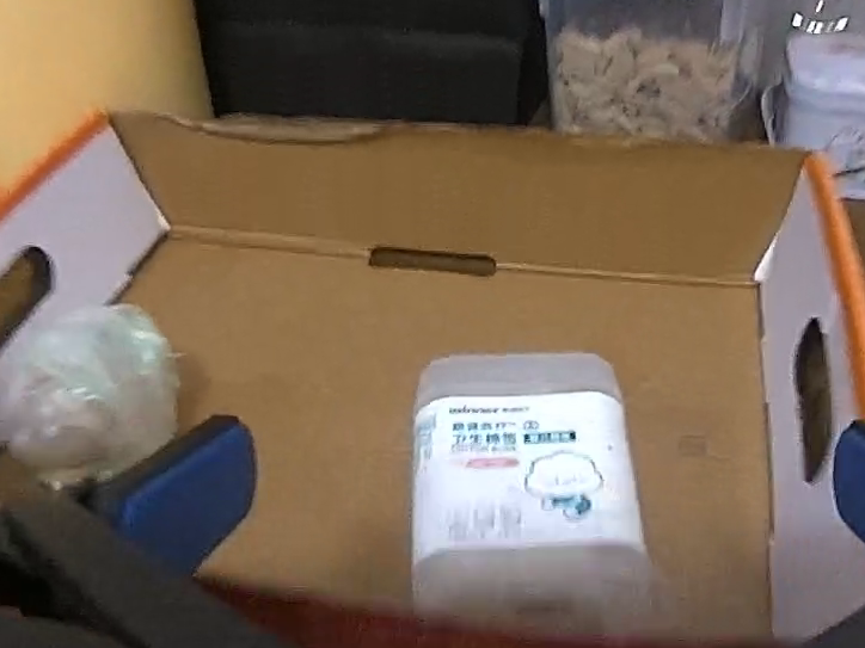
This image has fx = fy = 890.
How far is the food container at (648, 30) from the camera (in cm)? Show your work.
Physical span ≈ 11.0 cm
Edges: (546, 28), (759, 41)
Apparent span = √((759 − 546)² + (41 − 28)²) = 213 px
Distance from the camera = focal length × physical span / apparent span = 890 × 11.0 / 213 = 46.0 cm
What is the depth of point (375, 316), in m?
0.372
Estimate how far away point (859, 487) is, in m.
0.123
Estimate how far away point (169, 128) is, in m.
0.387
